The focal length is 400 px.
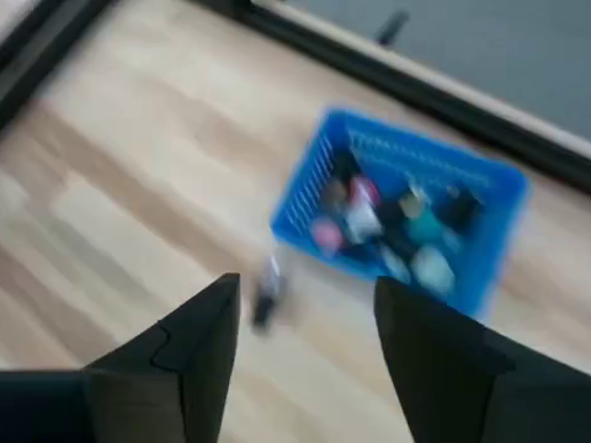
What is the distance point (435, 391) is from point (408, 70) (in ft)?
1.119

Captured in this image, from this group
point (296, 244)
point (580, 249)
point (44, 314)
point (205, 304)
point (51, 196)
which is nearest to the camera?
point (205, 304)

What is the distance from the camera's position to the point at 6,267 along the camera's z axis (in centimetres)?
37.2

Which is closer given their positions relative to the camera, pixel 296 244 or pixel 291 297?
pixel 296 244

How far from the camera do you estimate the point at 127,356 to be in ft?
0.202

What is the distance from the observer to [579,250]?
12.56 inches

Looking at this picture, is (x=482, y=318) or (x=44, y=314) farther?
(x=44, y=314)

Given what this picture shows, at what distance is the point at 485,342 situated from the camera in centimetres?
6.9

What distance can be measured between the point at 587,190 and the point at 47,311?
0.474 metres

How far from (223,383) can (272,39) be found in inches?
15.21

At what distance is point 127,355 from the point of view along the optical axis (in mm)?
62

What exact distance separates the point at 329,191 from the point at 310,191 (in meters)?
0.019

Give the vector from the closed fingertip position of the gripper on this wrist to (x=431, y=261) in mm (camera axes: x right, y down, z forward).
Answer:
(94, 10, 186)

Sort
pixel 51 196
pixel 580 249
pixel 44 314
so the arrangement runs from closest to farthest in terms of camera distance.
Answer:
pixel 580 249 → pixel 44 314 → pixel 51 196

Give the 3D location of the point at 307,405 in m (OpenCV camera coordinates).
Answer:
(0.009, 0.143, 0.310)

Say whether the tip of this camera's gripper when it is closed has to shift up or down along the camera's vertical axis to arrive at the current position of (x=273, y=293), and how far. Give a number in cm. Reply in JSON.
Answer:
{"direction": "down", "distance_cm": 4.1}

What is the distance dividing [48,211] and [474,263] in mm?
390

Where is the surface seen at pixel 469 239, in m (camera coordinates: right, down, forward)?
(0.133, 0.014, 0.316)

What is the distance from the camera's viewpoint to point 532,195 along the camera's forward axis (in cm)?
33.4

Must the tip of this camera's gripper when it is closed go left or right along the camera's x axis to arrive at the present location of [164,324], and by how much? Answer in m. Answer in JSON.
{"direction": "left", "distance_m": 0.028}

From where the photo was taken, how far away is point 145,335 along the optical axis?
2.73 inches

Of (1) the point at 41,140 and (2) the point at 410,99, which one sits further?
(1) the point at 41,140

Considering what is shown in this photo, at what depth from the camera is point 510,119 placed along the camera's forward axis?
0.339 m

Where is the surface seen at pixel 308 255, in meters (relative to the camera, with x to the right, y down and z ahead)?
(0.010, 0.029, 0.341)

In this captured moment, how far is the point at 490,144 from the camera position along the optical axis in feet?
1.147

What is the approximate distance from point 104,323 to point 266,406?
6.38 inches

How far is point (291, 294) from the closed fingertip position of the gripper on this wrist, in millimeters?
228
